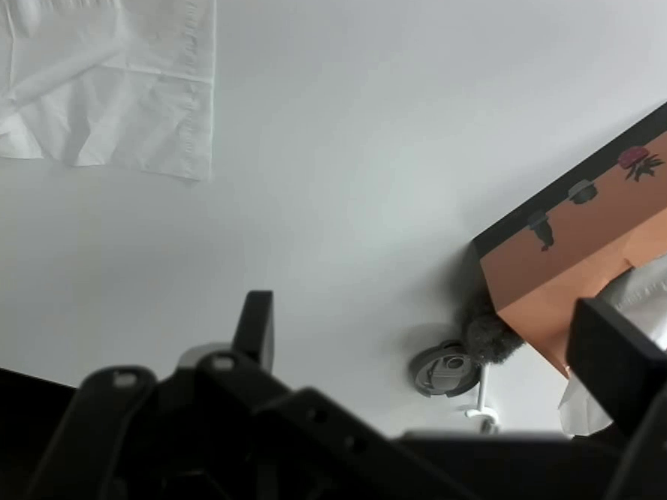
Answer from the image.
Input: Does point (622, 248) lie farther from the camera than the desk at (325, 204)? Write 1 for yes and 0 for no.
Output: 0
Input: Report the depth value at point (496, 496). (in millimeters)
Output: 84 mm
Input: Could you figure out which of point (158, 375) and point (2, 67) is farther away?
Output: point (158, 375)
